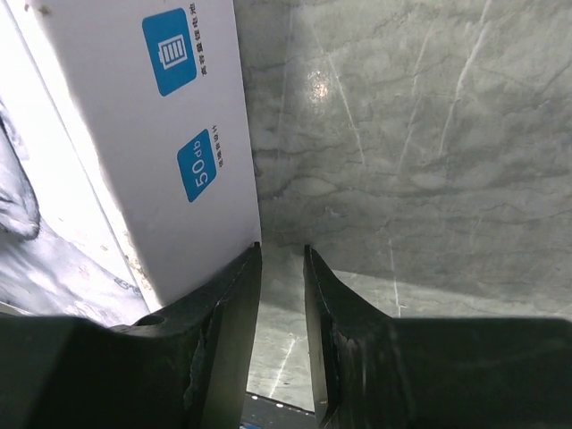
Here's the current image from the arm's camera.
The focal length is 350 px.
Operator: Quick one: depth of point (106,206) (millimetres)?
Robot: 85
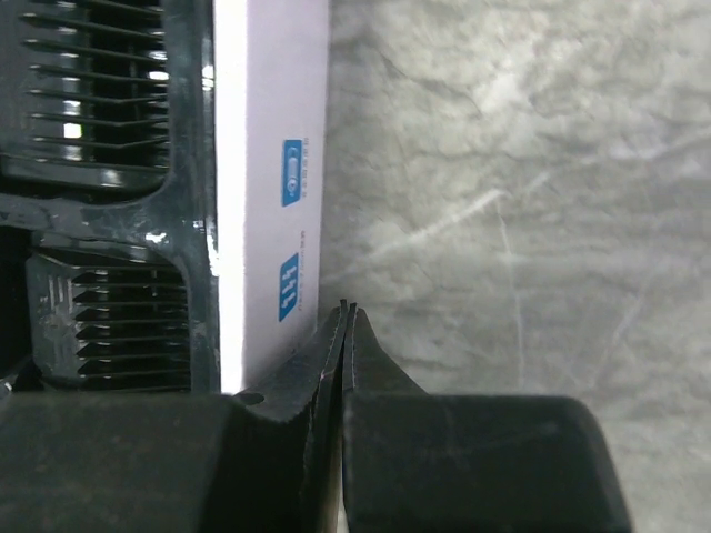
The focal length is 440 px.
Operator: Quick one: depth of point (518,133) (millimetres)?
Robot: 130
